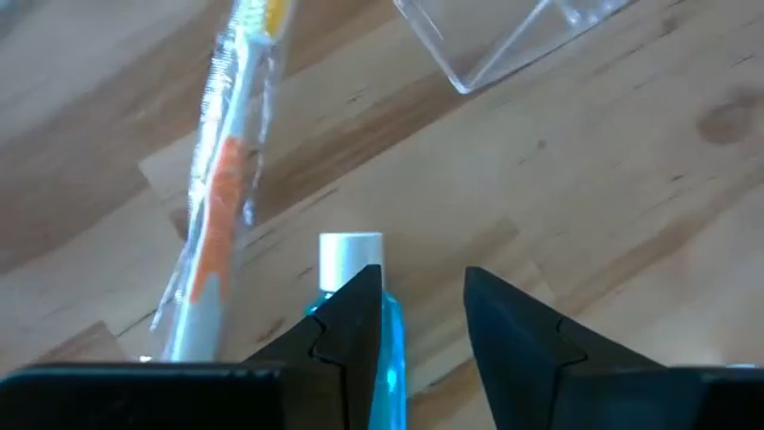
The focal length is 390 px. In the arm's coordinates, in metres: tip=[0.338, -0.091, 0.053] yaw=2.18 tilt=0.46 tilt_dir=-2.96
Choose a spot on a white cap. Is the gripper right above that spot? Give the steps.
White cap: pixel (350, 258)
Going straight down, the gripper lands at: (390, 275)
Error right in the picture ≈ -0.015 m
Error up in the picture ≈ 0.007 m
Picture right, in the arm's axes = (cos(yaw), sin(yaw)) = (cos(2.18), sin(2.18)) = (-0.572, 0.820)
Picture up, in the arm's axes = (-sin(yaw), cos(yaw)) = (-0.820, -0.572)
Move = error right * picture right + error up * picture up = -0.015 * (-0.572, 0.820) + 0.007 * (-0.820, -0.572) = (0.003, -0.016) m
Goal = tip + move = (0.338, -0.091) + (0.003, -0.016) = (0.341, -0.107) m
Distance to move = sqrt(0.003^2 + (-0.016)^2) = 0.016 m
Lined up (within 0.02 m)? 0.016 < 0.02, so yes
